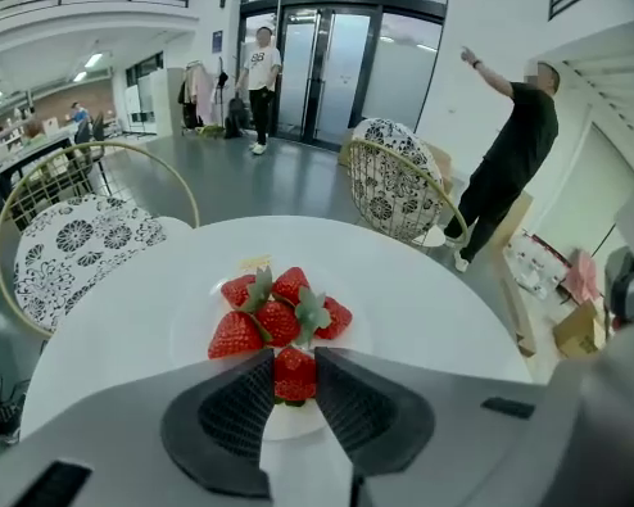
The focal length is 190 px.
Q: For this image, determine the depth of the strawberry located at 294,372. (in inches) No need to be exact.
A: about 4 in
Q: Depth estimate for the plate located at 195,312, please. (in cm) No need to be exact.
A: about 13 cm
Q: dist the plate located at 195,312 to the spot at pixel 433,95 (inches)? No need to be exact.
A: about 131 in
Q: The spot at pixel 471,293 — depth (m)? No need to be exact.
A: about 0.23 m
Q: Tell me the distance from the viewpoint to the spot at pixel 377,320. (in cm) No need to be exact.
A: about 17 cm
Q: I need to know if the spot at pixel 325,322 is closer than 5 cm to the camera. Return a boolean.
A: false
